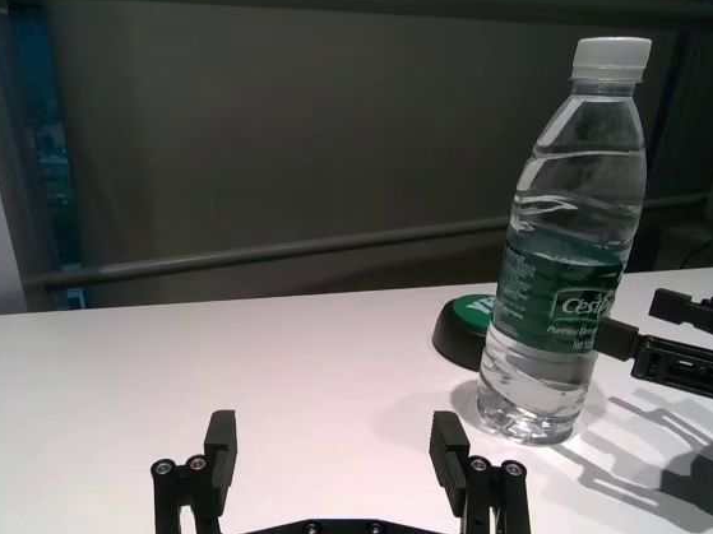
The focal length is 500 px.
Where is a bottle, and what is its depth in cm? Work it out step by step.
Position in the image: (561, 252)
Opposite edges: (518, 442), (619, 37)
Size in pixels = √((619 − 518)² + (442 − 37)²) = 417 px
True size ≈ 23.4 cm
Depth = focal length × true size / size in pixels = 500 × 23.4 / 417 = 28.1 cm
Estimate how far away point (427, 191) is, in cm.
101.4
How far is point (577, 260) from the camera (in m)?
0.267
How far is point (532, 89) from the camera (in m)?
0.991
